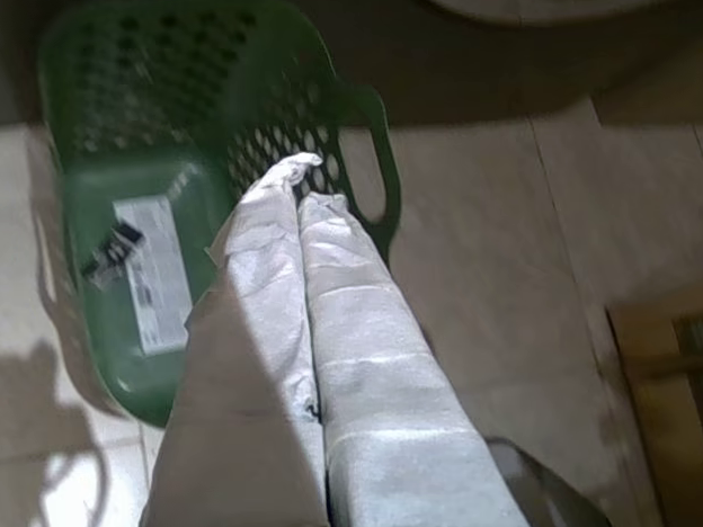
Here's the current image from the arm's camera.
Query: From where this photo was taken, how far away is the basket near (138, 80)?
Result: 75.0 centimeters
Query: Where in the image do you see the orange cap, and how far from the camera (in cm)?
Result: not in this picture
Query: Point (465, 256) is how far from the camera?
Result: 107.9 centimeters
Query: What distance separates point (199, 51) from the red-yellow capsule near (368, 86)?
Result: not visible
